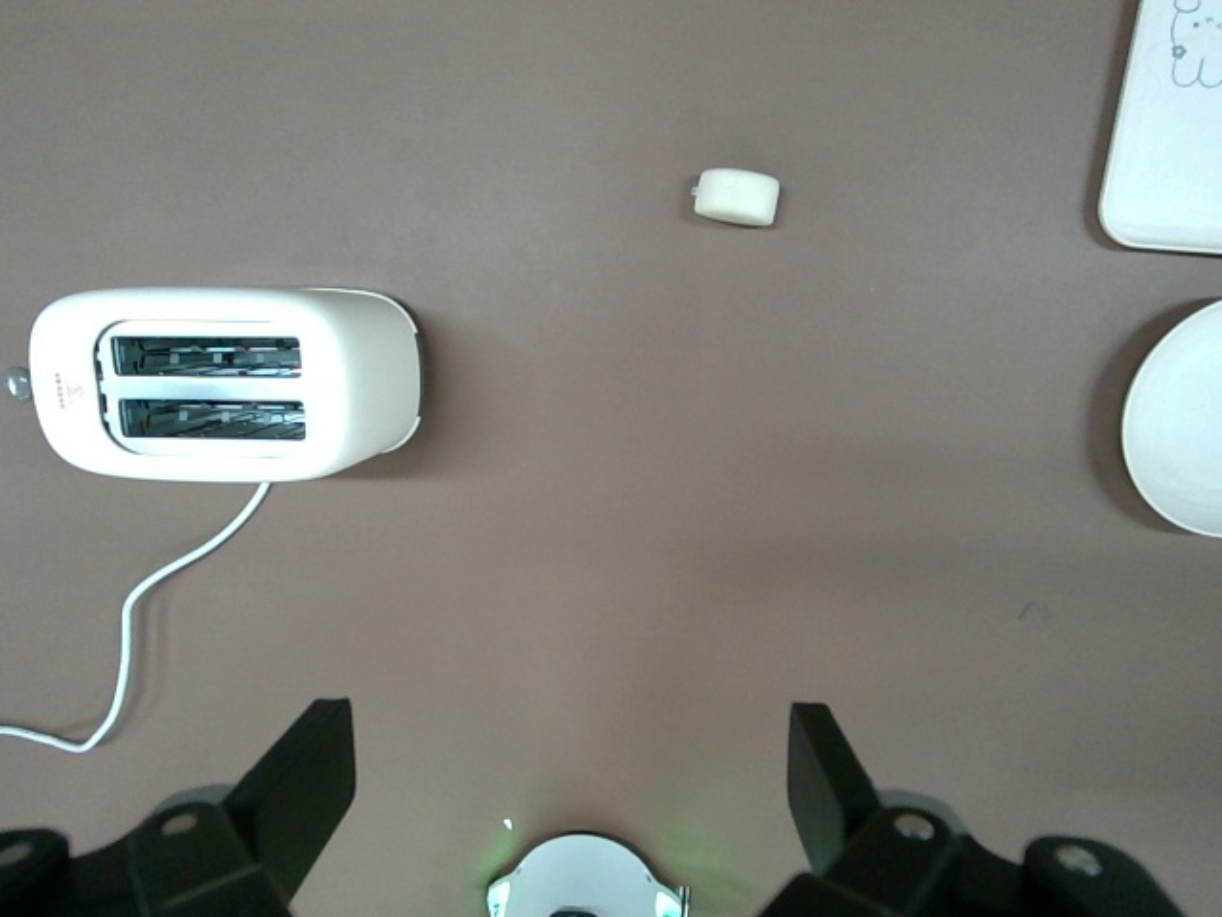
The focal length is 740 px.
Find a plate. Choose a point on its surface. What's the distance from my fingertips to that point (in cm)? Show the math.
Where the fingertips would meet: pixel (570, 746), depth ≈ 16.4 cm
Plate: pixel (1173, 405), depth ≈ 61.0 cm
Forward = object depth − fingertip depth = 61.0 − 16.4 = 44.6 cm
Right of the fingertips ≈ 47.3 cm
Down from the fingertips ≈ -11.3 cm
Total distance = √(forward² + right² + down²) = √(44.6² + 47.3² + (-11.3)²) = 66.0 cm
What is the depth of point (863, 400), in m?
0.625
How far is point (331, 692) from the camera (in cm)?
70.0
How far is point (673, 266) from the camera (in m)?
0.612
